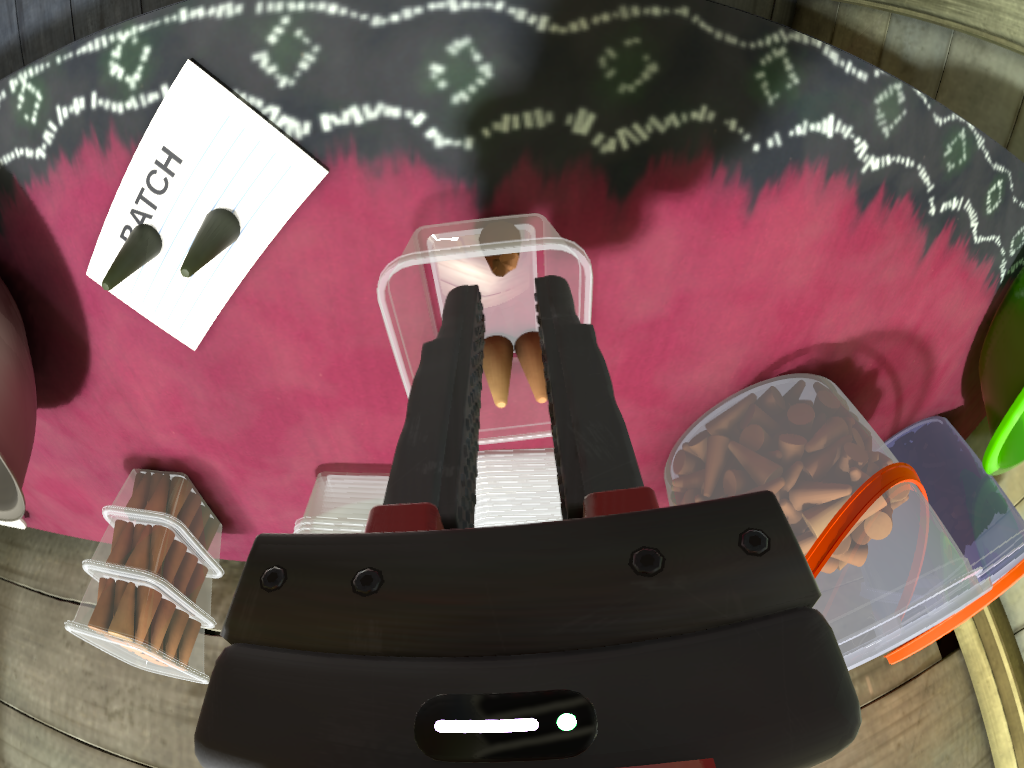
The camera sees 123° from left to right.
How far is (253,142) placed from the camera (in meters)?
0.15

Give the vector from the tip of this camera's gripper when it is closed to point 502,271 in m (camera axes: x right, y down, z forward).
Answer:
(-0.003, -0.015, 0.015)

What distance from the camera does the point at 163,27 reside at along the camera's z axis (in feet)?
0.35

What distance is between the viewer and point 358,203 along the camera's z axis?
0.17 meters

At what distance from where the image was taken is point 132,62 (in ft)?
0.37

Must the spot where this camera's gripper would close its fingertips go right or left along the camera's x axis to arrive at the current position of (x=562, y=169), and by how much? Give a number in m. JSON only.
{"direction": "right", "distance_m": 0.021}

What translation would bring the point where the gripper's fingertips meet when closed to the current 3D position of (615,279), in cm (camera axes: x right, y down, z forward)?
(4.9, -2.0, 4.8)

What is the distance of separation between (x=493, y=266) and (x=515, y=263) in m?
0.01

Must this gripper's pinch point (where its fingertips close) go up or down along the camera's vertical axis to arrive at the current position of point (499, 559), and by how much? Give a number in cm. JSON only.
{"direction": "down", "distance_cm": 5.2}

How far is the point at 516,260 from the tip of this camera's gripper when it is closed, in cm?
2.6

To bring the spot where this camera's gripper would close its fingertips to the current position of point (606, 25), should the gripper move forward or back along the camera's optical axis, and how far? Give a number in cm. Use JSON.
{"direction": "back", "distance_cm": 3.3}

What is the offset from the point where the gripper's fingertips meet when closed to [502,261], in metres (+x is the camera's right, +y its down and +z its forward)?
(-0.003, -0.018, 0.013)

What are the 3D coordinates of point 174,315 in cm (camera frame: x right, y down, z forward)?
(-16.9, -3.4, 19.6)

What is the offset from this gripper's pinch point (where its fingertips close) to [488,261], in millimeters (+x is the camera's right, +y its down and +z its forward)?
(-8, -18, 13)

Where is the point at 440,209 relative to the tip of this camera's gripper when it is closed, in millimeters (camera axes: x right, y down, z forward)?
(-28, -41, 16)

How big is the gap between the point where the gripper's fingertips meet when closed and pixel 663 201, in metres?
0.08

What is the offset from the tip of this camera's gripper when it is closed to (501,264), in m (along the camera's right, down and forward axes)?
(-0.003, -0.017, 0.013)

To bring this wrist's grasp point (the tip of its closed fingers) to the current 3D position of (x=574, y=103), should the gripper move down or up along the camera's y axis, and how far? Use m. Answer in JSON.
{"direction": "up", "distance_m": 0.075}
